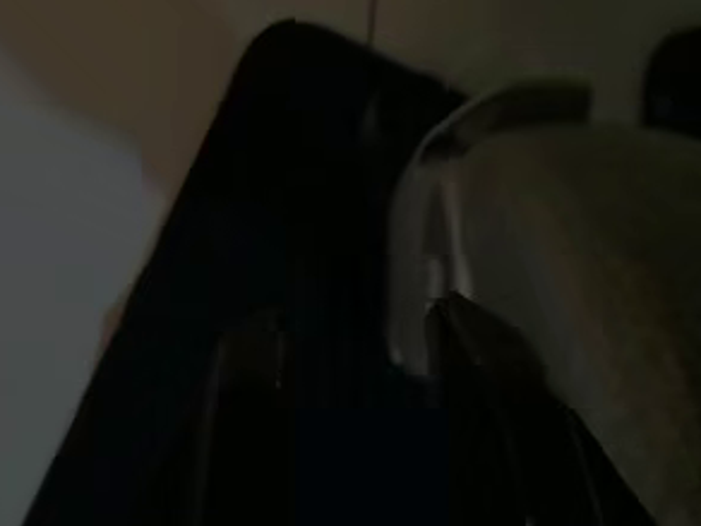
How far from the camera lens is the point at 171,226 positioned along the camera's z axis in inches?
23.36

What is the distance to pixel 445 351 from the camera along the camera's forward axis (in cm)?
10.6

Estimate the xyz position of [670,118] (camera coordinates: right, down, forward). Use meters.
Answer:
(0.190, -0.086, 0.583)

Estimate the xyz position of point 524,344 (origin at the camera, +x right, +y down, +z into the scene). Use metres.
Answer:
(0.017, 0.008, 0.098)

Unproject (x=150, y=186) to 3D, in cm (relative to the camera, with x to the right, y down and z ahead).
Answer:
(-12.4, -4.8, 59.1)

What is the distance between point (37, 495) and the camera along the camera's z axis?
63.6 cm

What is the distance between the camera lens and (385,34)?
578mm

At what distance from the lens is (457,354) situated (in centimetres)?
10.2

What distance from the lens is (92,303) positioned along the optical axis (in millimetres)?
609

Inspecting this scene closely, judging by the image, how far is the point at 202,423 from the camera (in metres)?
0.085

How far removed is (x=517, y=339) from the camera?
0.100 meters

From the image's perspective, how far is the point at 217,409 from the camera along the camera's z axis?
8.5 cm
